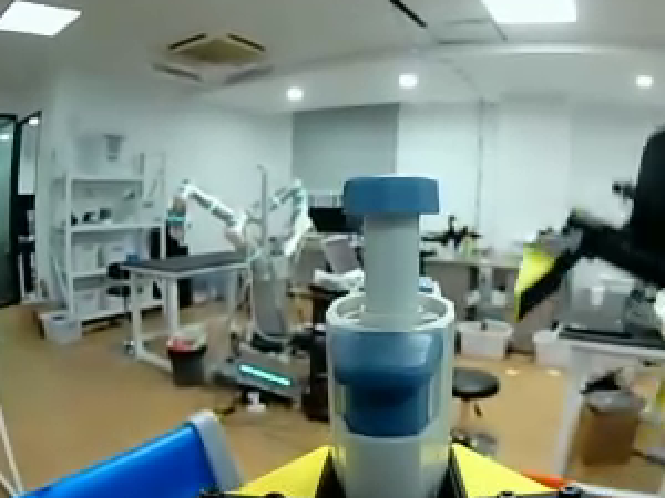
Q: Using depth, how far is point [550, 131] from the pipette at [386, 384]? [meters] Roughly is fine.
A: 5.2 m
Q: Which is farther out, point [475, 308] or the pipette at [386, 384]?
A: point [475, 308]
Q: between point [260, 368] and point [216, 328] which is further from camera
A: point [216, 328]
